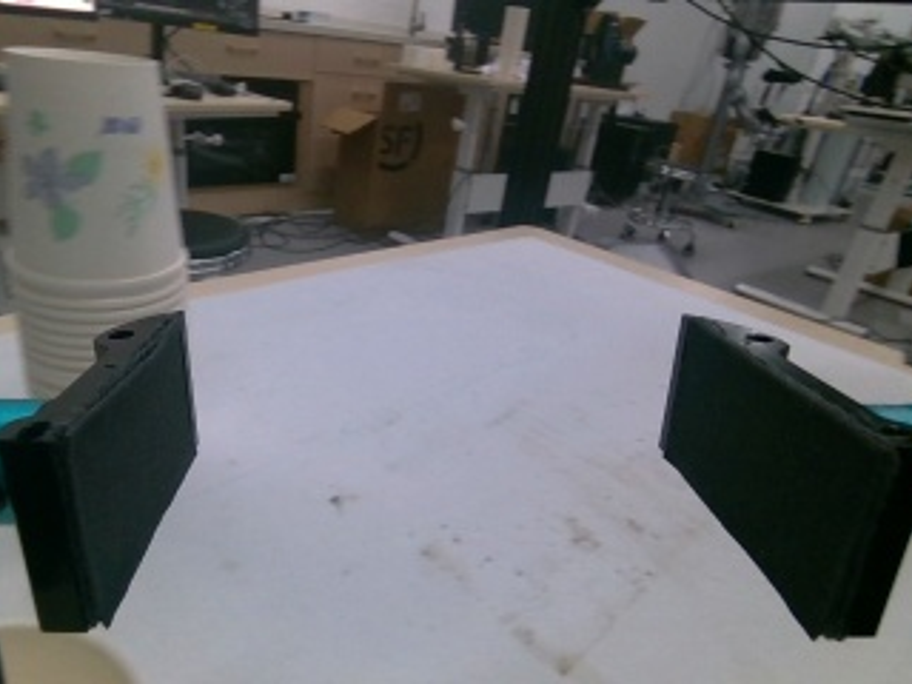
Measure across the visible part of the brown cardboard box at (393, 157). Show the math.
Real size ≈ 62.6 cm
Endpoints: (393, 84), (393, 229)
Size in the image = 229 − 84 = 145 px
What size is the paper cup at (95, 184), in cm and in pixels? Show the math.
Real size ≈ 8.0 cm
Endpoints: (95, 52), (95, 277)
Size in the image = 277 − 52 = 225 px
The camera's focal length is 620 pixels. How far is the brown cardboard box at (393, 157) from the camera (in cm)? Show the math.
Depth = focal length × real size / size in the image = 620 × 62.6 / 145 = 267.7 cm
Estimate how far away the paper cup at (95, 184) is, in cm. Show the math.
Depth = focal length × real size / size in the image = 620 × 8.0 / 225 = 22.0 cm
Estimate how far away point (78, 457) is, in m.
0.065
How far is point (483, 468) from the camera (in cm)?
32.9
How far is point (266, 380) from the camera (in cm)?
38.5
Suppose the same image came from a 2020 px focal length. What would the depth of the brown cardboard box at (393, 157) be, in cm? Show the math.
Depth = focal length × real size / size in the image = 2020 × 62.6 / 145 = 872.1 cm
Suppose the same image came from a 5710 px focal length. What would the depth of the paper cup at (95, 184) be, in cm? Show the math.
Depth = focal length × real size / size in the image = 5710 × 8.0 / 225 = 203.0 cm
